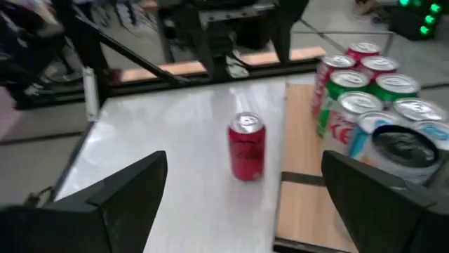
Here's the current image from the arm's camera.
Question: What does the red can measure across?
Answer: 2.4 inches

